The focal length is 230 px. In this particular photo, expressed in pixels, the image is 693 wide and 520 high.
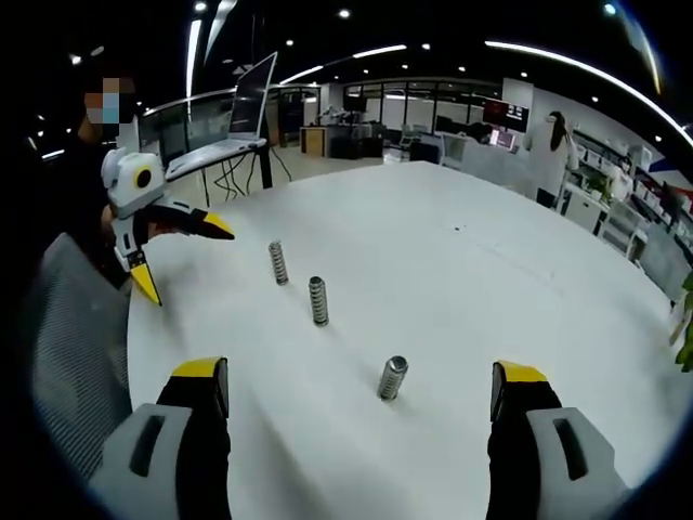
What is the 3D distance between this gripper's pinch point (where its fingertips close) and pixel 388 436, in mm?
78

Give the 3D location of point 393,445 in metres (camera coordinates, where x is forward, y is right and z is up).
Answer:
(0.136, 0.029, -0.141)

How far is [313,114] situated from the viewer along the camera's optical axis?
543.1 cm

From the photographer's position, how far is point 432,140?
3908 mm

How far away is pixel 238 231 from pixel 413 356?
38.0cm

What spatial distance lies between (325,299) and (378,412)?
11.8 cm

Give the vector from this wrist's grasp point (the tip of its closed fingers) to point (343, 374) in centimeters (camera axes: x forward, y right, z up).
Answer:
(6.5, -1.5, -3.7)

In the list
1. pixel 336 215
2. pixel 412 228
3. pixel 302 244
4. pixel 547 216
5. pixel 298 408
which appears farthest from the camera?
pixel 547 216

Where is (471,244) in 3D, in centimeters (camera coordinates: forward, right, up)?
(38.5, 21.4, 3.8)

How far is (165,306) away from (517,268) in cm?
55.9

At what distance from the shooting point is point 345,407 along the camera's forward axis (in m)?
0.164

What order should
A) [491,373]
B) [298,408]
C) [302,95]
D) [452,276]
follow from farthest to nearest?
[302,95], [452,276], [491,373], [298,408]

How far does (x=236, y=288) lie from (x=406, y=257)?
0.249 meters

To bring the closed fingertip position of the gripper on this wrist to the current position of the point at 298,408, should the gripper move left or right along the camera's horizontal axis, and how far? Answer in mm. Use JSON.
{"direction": "left", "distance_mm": 52}

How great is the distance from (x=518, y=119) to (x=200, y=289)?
347.5cm

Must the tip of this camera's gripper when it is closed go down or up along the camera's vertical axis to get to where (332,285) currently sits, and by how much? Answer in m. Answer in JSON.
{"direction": "up", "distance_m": 0.036}

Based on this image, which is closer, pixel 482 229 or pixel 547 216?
pixel 482 229

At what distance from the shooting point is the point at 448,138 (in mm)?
2191

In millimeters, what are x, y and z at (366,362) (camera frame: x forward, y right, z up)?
(202, 10, -91)

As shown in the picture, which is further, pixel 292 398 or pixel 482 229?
pixel 482 229

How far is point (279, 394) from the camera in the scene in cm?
16.9

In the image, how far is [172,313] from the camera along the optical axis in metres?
0.228

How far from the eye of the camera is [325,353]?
0.208 metres

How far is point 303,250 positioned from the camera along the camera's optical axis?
35.0 cm

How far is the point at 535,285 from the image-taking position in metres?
0.291

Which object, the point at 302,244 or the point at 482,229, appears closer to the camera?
the point at 302,244

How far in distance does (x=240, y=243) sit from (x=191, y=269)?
102 millimetres
